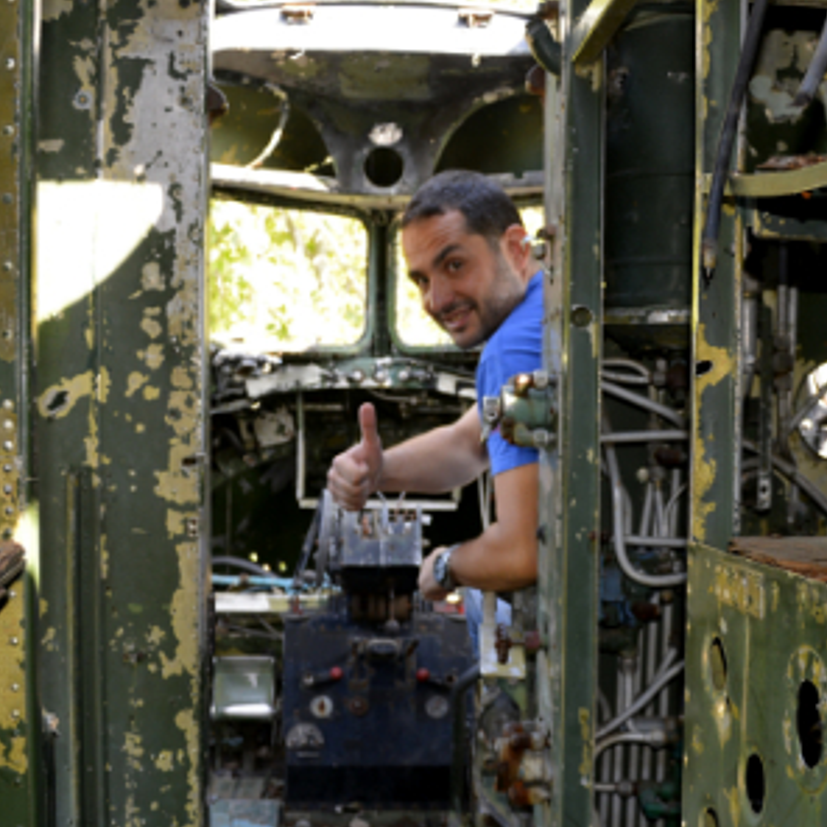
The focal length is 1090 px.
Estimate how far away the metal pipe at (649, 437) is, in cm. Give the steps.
Endpoints: (600, 438), (688, 435)
Actual size ≈ 23.8 cm
Apparent size = √((688 - 600)² + (438 - 435)²) = 88 px
Distance from the camera = focal length × actual size / apparent size = 1090 × 23.8 / 88 = 294.8 cm
